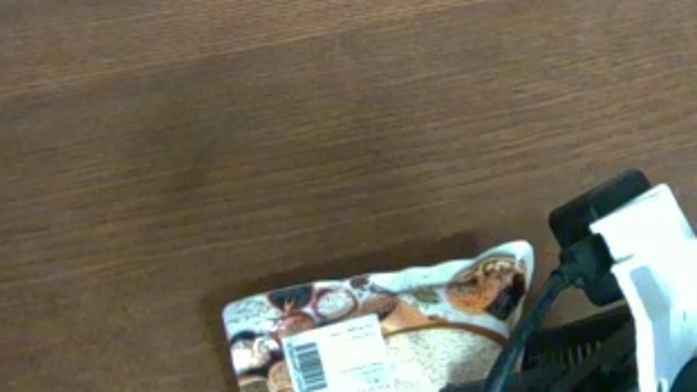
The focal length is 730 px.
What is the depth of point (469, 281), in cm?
36.4
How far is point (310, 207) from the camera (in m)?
0.380
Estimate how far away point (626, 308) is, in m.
0.325
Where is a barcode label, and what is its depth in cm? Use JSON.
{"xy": [335, 355], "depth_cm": 35.8}
